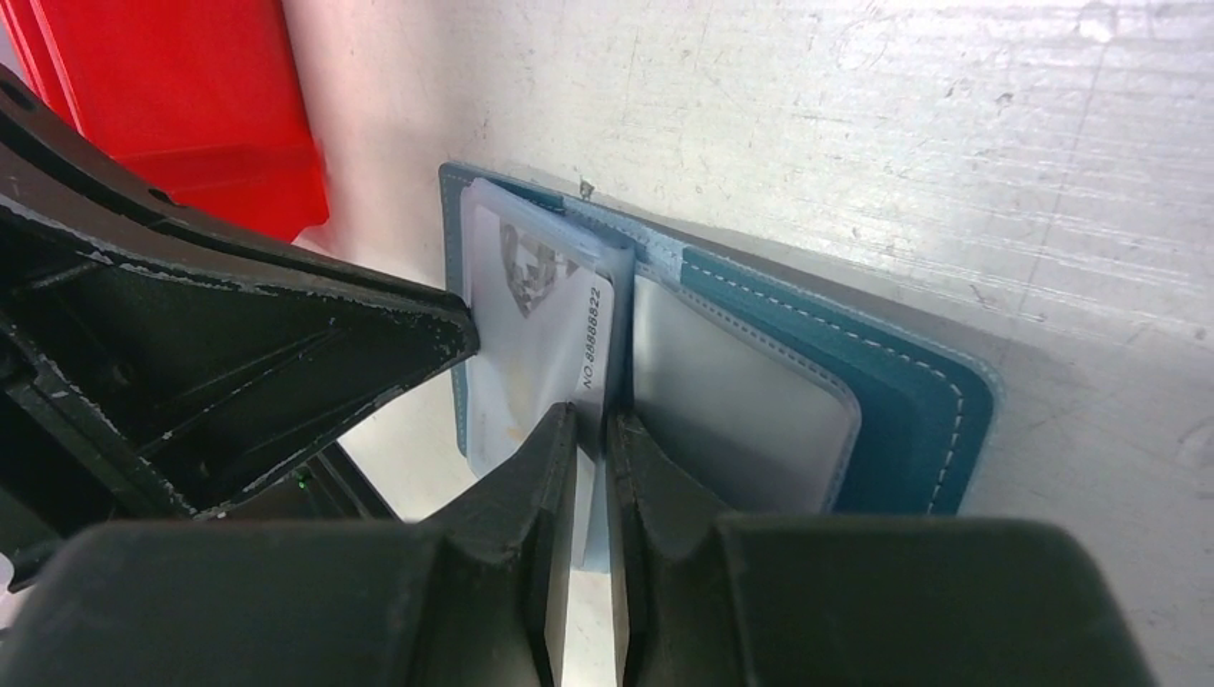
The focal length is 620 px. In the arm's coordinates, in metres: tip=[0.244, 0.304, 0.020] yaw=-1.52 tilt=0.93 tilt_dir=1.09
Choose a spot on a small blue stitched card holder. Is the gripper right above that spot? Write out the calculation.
Small blue stitched card holder: at (916, 387)
Going straight down, the gripper lands at: (624, 401)
Offset right in the image ≈ 0.067 m
Offset up in the image ≈ 0.034 m
Image right, in the arm's axes = (cos(yaw), sin(yaw)) = (cos(-1.52), sin(-1.52)) = (0.051, -0.999)
Image up, in the arm's axes = (-sin(yaw), cos(yaw)) = (0.999, 0.051)
Move = offset right · image right + offset up · image up = 0.067 · (0.051, -0.999) + 0.034 · (0.999, 0.051) = (0.037, -0.065) m
Goal = tip + move = (0.244, 0.304) + (0.037, -0.065) = (0.281, 0.239) m
Distance to move = √(0.037² + (-0.065)²) = 0.075 m
Lined up (within 0.02 m)? 0.075 ≥ 0.02, so no
